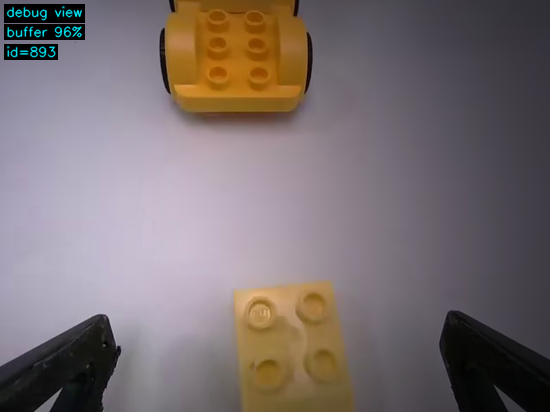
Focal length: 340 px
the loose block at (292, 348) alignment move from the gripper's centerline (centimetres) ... right: 0.4, down: 0.6
